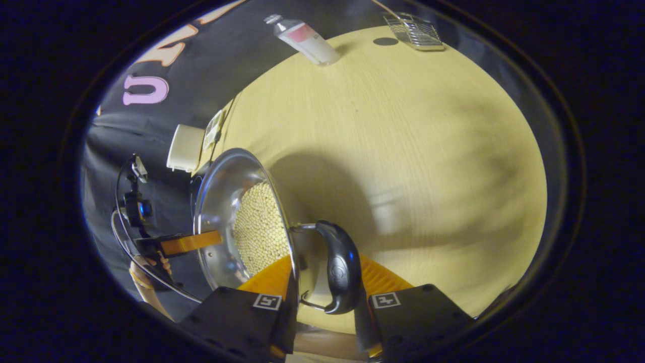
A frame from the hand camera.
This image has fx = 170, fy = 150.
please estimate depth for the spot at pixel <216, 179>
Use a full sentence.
The spot at pixel <216, 179> has a depth from the camera of 0.245 meters.
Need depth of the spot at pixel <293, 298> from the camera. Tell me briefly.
The depth of the spot at pixel <293, 298> is 0.074 meters.
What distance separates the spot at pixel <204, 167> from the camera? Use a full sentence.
From the lens, the spot at pixel <204, 167> is about 0.403 meters away.
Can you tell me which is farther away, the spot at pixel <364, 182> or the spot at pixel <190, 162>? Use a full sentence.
Between the spot at pixel <364, 182> and the spot at pixel <190, 162>, the one lying at greater depth is the spot at pixel <190, 162>.
